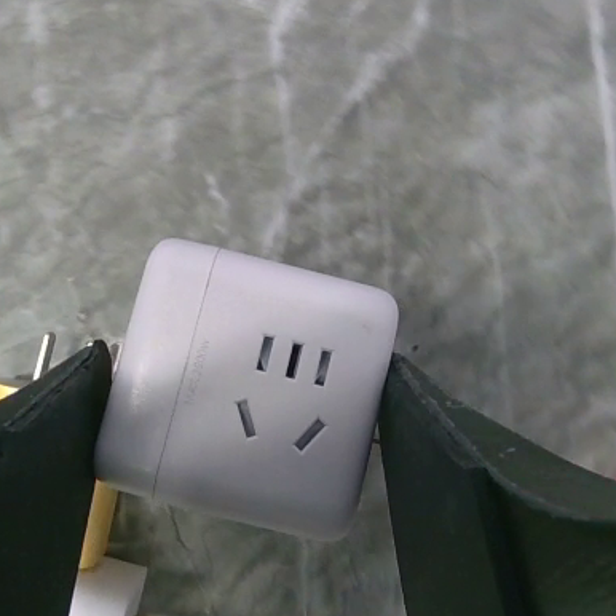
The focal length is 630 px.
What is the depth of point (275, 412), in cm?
12.9
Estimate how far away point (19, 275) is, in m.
0.192
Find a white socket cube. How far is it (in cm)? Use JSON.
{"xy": [249, 388], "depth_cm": 13.0}
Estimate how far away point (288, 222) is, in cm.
19.6
